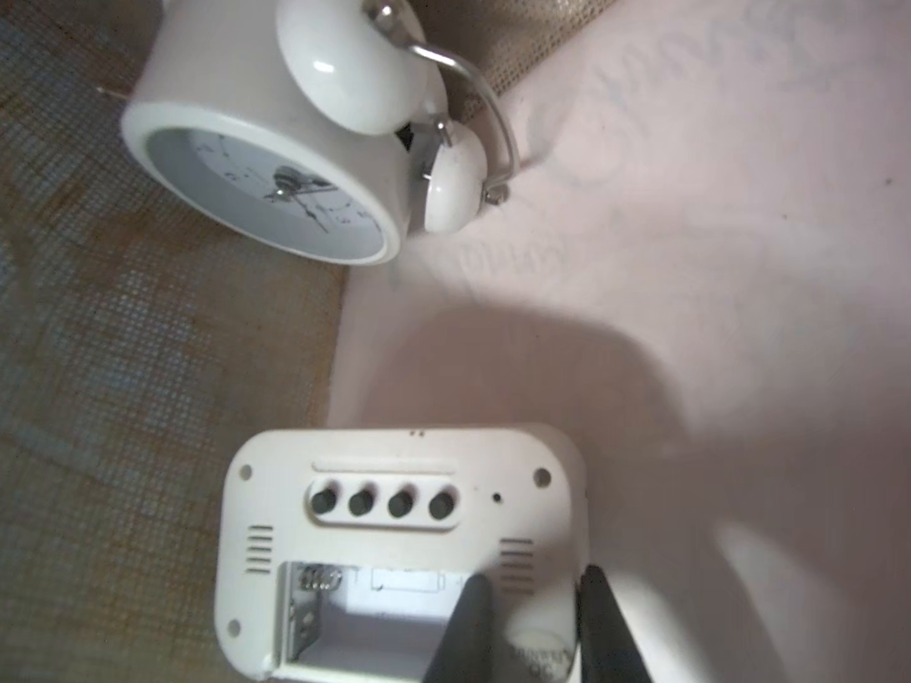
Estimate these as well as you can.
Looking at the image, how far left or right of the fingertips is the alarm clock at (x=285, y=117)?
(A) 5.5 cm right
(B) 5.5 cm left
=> (B) 5.5 cm left
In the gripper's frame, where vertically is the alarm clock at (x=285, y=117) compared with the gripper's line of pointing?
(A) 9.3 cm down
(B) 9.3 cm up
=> (B) 9.3 cm up
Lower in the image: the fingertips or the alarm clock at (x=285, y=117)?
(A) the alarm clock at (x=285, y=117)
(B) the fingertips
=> (B) the fingertips
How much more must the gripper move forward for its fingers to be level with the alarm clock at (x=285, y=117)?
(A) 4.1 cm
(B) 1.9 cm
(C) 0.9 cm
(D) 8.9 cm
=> (A) 4.1 cm
